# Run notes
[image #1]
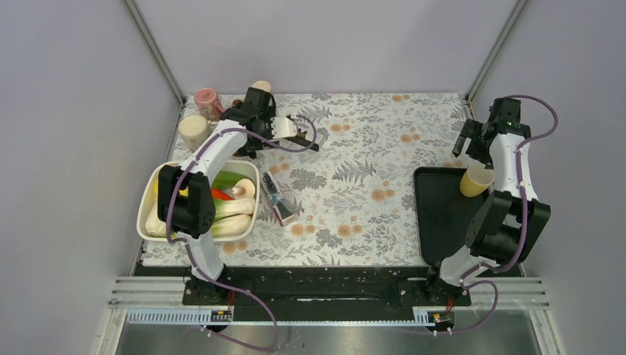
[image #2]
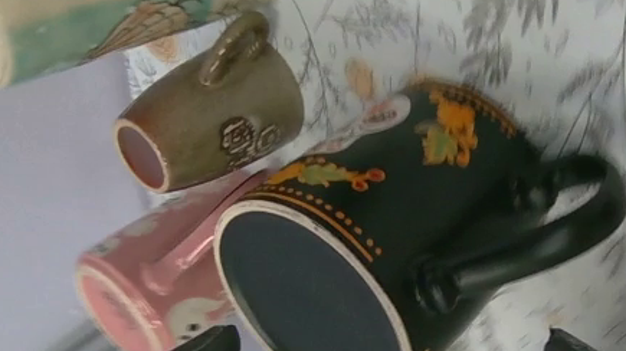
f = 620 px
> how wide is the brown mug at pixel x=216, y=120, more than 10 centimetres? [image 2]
no
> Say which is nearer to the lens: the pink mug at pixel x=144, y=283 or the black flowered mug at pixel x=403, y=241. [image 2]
the black flowered mug
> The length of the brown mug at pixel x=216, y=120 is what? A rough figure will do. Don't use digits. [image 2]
ten centimetres
